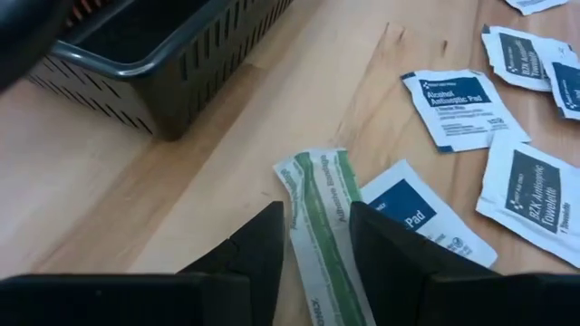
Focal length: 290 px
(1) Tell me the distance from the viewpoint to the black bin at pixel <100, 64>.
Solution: about 2.9 inches
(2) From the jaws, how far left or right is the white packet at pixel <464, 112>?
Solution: 3.0 inches right
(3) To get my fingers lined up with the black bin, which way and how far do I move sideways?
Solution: 2.3 inches left
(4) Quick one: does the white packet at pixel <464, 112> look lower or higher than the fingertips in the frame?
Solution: higher
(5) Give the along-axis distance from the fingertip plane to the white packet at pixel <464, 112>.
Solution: about 2.0 inches
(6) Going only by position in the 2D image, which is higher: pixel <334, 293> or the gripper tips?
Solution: the gripper tips
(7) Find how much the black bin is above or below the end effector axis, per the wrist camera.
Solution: 2.1 inches up
